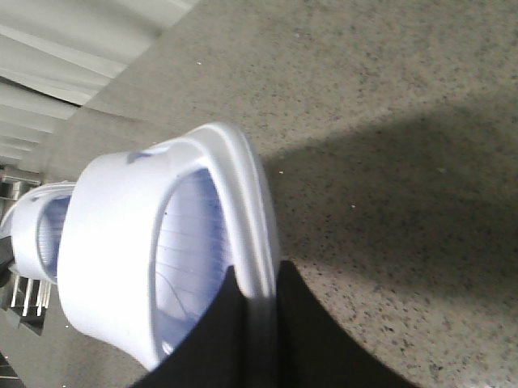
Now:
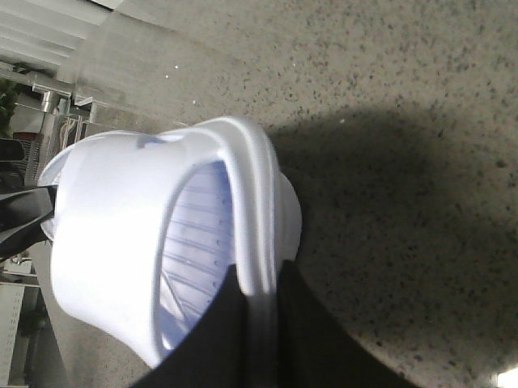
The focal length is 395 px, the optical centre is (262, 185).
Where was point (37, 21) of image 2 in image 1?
[6, 121]
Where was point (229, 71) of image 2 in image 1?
hidden
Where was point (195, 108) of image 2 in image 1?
hidden
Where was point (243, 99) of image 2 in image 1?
hidden
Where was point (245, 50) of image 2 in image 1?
hidden
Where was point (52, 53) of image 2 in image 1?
[14, 149]
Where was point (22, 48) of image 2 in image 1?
out of view
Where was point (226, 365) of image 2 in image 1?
on the gripper
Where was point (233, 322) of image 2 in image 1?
on the gripper
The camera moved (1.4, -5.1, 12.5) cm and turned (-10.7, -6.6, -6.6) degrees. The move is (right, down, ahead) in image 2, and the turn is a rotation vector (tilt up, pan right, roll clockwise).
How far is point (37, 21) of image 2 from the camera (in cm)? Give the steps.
Match in image 1: (6, 121)
Lens distortion: small
Corrected for the turn = (6, 121) rotated by (10.7, 6.6, 6.6) degrees = (68, 22)
Parallax in x = 68 - 37 = 31 px
Pixels from centre = 68 - 262 = -194 px
Depth = (focal length × move right - pixels from centre × move ahead) / parallax = (395 × 1.4 - (-194) × 12.5) / 31 = (553 - (-2425)) / 31 = 2978 / 31 = 96.1 cm
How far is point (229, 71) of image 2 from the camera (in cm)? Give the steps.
Match in image 1: hidden, so can't triangulate
Estimated depth ≈ 33.5 cm
